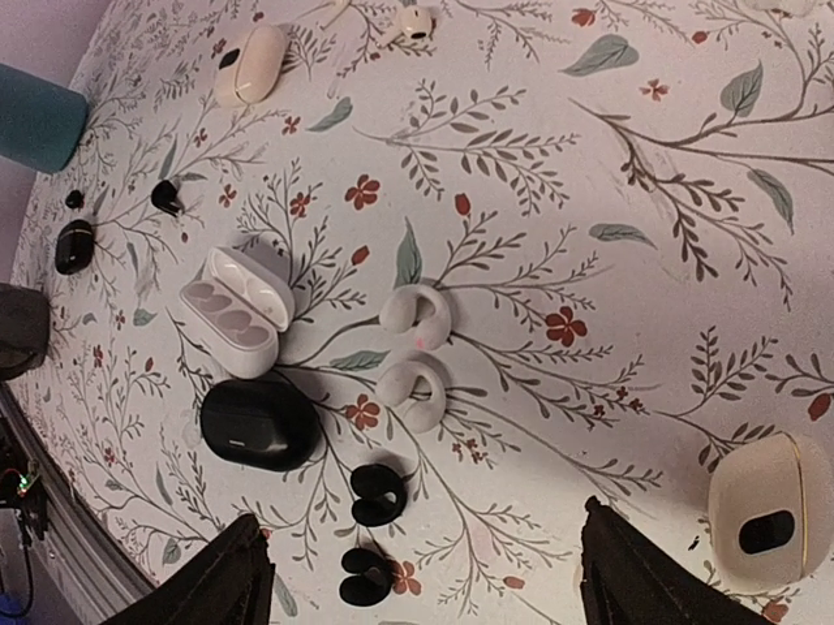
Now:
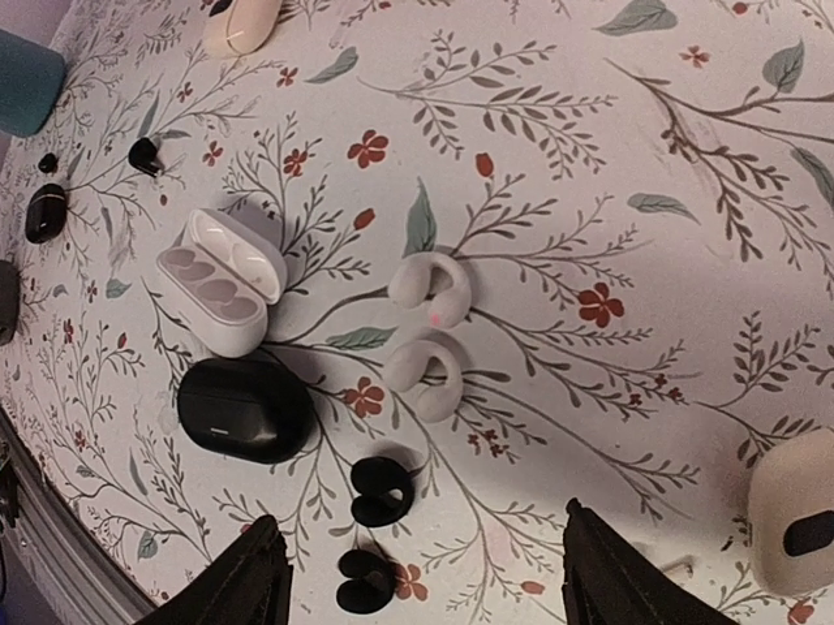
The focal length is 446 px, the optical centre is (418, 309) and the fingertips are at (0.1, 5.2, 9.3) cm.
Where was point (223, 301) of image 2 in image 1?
[239, 329]
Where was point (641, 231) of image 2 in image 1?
[602, 258]
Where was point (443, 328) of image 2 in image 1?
[428, 350]
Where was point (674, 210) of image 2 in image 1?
[632, 237]
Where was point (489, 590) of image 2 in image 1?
[475, 585]
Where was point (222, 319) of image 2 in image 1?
[238, 345]
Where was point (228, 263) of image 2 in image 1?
[243, 296]
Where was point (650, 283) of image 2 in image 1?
[611, 304]
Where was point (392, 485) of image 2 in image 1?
[387, 488]
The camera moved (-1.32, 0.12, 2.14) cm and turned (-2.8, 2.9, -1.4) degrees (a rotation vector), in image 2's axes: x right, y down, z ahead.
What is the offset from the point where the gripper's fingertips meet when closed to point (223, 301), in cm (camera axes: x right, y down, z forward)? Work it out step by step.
Match in image 1: (239, 329)
Lens distortion: too large to triangulate
Estimated depth ≈ 16.1 cm
Right of the camera ≈ -7.6 cm
Down from the camera ≈ -0.3 cm
From the fingertips = (right, down, depth) − fingertips = (-7.6, -0.3, 16.1) − (0.1, 5.2, 9.3) = (-7.7, -5.5, 6.8) cm
Between the fingers? no
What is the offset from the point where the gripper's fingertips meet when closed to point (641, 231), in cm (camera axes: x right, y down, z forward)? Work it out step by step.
Match in image 1: (602, 258)
Lens distortion: too large to triangulate
Estimated depth ≈ 12.9 cm
Right of the camera ≈ 7.1 cm
Down from the camera ≈ -2.5 cm
From the fingertips = (right, down, depth) − fingertips = (7.1, -2.5, 12.9) − (0.1, 5.2, 9.3) = (7.0, -7.7, 3.6) cm
Between the fingers? no
